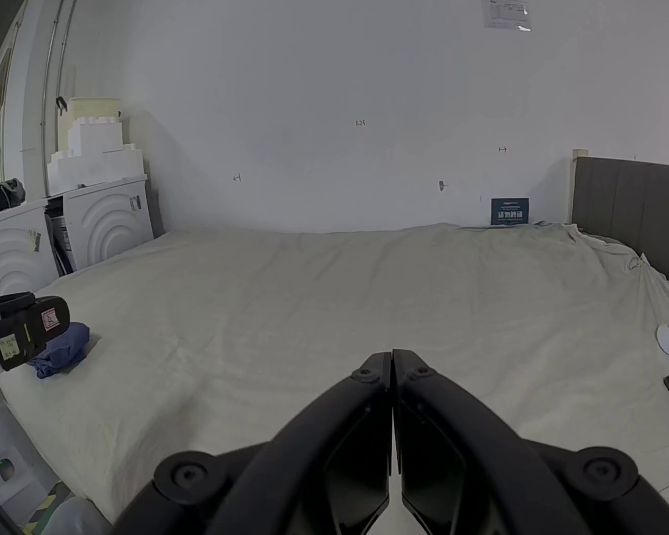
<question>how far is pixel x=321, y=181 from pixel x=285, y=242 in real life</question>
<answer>As the crow flies, pixel x=285, y=242 to pixel x=321, y=181 is 34 cm.</answer>
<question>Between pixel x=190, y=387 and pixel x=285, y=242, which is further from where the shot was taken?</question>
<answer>Of pixel x=285, y=242 and pixel x=190, y=387, the more remote from the camera is pixel x=285, y=242.</answer>
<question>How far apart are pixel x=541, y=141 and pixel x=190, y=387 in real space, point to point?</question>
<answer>Measured in 3D, the distance from pixel x=541, y=141 to pixel x=190, y=387 is 141 cm.</answer>
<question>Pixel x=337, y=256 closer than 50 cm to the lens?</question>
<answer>no</answer>
